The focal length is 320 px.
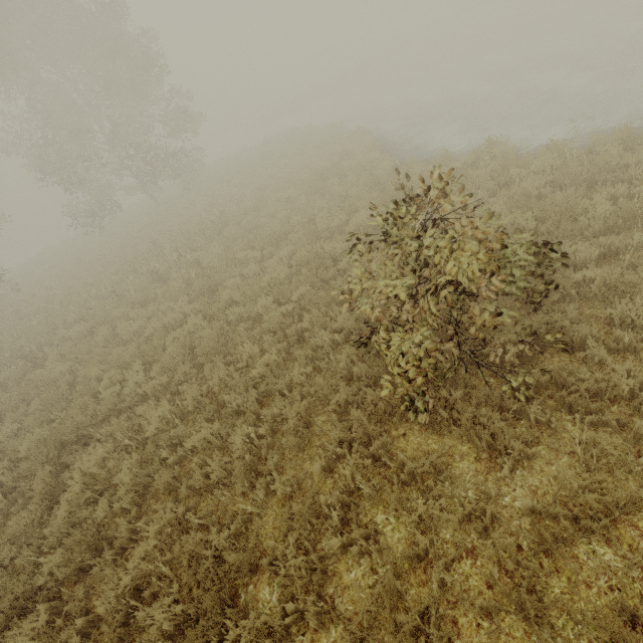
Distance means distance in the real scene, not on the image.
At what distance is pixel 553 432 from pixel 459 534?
1.65 metres

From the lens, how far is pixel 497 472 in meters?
3.68

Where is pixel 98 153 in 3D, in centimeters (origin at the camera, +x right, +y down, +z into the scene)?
(-1308, -989, 1889)

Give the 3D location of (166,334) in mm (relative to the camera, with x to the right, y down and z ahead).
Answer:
(-4070, 329, 8430)

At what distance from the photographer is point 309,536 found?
380cm

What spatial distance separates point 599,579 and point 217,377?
558 cm

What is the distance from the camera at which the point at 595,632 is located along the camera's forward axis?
2.61 metres

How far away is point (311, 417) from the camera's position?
17.0 feet

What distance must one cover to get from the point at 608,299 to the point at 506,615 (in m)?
4.16

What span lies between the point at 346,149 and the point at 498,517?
52.0 feet

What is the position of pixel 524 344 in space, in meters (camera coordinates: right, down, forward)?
(2.49, 0.28, 3.93)

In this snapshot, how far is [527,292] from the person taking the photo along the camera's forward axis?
430 centimetres

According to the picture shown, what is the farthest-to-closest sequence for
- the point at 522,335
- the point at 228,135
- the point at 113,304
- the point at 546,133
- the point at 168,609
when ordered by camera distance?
the point at 228,135 → the point at 113,304 → the point at 546,133 → the point at 522,335 → the point at 168,609

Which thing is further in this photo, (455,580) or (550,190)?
(550,190)

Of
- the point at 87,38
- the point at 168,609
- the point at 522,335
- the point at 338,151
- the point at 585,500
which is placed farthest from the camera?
the point at 87,38

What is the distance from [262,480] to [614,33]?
2420 centimetres

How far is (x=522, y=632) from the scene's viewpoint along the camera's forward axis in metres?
2.52

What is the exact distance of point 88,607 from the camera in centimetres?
419

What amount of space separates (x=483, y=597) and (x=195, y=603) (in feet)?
10.3

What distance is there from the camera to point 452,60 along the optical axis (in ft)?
89.6

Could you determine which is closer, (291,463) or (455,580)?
(455,580)

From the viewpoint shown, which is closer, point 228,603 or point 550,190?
point 228,603

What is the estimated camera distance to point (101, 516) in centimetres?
508
